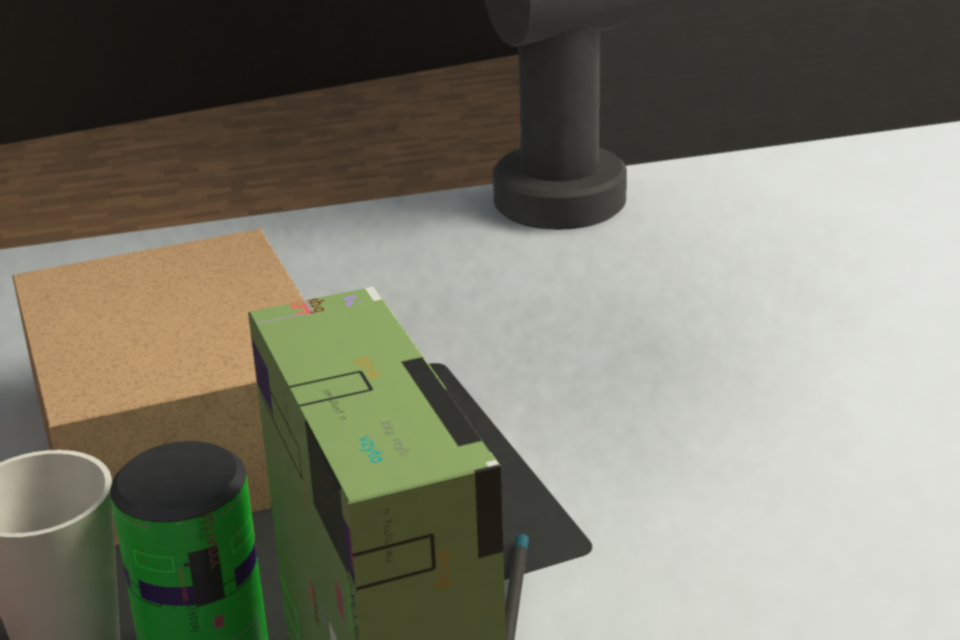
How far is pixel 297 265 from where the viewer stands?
119.8 centimetres

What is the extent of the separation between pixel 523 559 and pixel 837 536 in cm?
18.5

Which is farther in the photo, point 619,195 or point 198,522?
point 619,195

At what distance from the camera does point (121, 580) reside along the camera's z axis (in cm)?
85.0

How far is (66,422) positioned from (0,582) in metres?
0.120

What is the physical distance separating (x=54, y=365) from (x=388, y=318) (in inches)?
11.95

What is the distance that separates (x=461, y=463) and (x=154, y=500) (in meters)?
0.206

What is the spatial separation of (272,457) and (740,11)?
143.8cm

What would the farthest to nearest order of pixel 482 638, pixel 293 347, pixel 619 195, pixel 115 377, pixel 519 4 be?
pixel 619 195
pixel 519 4
pixel 115 377
pixel 293 347
pixel 482 638

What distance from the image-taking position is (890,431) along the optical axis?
960 millimetres

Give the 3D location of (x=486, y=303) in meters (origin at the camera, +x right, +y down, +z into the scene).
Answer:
(0.005, -0.013, 1.131)

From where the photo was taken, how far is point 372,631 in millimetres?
581

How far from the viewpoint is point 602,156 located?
1.285 metres

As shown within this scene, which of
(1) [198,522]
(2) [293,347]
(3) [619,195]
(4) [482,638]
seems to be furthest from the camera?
(3) [619,195]

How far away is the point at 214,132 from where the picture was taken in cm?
309.6

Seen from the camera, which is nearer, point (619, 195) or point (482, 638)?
point (482, 638)

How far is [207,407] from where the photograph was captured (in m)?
0.859

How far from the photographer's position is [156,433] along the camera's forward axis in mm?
854

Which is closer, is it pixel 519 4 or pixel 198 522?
pixel 198 522

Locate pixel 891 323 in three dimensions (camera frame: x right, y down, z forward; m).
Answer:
(0.300, 0.003, 1.083)

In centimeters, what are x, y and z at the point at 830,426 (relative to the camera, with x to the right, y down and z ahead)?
(22.8, 6.9, 96.7)

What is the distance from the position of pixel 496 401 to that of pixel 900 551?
0.946 feet

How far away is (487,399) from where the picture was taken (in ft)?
3.313
